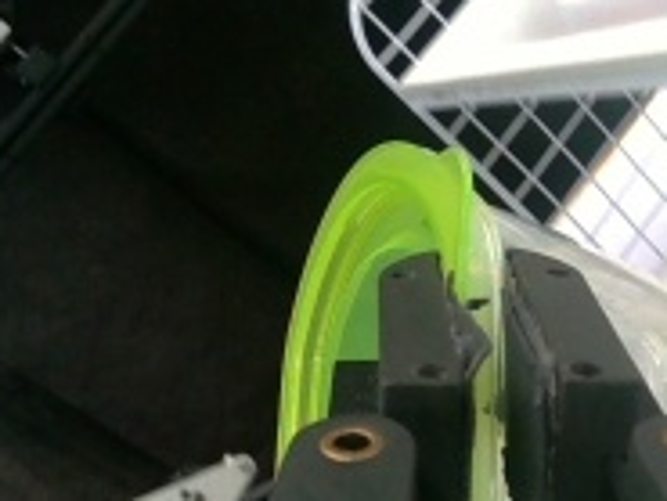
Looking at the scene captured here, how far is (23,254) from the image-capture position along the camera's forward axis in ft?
3.863

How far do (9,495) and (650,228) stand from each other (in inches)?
41.53

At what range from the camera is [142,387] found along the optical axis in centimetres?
125.1

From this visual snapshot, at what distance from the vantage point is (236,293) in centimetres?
130.8

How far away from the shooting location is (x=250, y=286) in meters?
1.316

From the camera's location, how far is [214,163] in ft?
4.127

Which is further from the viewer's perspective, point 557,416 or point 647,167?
point 647,167

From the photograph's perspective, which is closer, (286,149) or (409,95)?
(409,95)

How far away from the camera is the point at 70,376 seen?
1.212 metres

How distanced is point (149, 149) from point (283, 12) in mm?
295

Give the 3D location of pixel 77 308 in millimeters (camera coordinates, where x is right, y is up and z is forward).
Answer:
(-381, -88, 1212)

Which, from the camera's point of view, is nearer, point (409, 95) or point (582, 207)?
point (409, 95)

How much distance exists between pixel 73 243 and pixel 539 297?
1183 millimetres

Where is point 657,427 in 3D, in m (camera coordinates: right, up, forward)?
(0.031, -0.017, 0.071)

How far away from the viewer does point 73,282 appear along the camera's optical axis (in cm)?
120.7

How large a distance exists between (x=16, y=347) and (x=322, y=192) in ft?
1.706

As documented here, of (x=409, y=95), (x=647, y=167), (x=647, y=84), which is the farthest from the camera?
(x=647, y=167)

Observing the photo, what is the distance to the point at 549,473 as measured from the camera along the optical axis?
0.253 feet

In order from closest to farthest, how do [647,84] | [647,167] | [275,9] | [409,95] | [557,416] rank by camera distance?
[557,416] → [647,84] → [409,95] → [647,167] → [275,9]

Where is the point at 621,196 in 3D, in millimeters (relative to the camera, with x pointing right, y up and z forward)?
(200, 37, 528)

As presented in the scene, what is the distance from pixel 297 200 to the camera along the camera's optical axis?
4.259 feet

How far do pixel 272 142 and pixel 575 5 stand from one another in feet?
3.377

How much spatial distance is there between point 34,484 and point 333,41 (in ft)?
2.701
